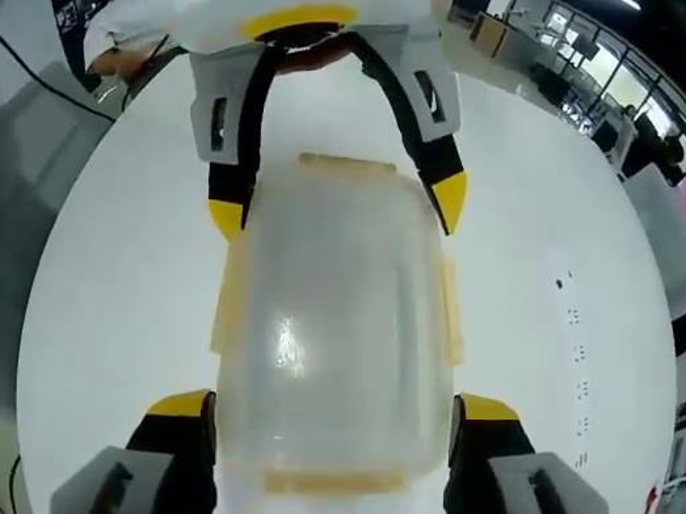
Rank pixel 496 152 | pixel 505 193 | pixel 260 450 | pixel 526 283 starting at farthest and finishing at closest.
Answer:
pixel 496 152
pixel 505 193
pixel 526 283
pixel 260 450

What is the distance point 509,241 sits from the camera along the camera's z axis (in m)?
0.255

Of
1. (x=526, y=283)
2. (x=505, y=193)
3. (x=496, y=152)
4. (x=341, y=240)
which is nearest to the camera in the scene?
(x=341, y=240)

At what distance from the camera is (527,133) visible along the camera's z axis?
398 mm

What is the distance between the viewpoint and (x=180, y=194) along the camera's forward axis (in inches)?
8.93

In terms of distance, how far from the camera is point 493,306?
0.218 meters

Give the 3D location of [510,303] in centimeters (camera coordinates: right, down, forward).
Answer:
(15.7, 4.2, 22.1)

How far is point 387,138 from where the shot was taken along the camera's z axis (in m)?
0.299

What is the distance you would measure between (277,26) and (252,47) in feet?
0.189

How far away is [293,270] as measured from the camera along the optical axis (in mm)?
185

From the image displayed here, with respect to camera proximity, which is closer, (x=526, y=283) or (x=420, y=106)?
(x=420, y=106)

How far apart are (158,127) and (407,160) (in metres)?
0.316

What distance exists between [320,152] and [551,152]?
1.464 feet

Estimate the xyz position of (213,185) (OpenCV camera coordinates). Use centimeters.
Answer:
(-6.9, -3.9, 13.3)

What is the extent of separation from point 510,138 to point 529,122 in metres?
0.149

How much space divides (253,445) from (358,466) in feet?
0.215

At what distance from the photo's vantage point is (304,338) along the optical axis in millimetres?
169

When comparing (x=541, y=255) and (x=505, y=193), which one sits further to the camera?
(x=505, y=193)

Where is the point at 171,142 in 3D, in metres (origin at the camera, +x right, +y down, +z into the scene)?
(-0.201, -0.138, 0.260)

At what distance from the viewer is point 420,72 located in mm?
95

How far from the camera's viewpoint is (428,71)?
0.306 feet

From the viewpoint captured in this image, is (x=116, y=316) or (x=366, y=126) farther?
(x=366, y=126)

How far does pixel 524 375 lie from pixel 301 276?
211 millimetres
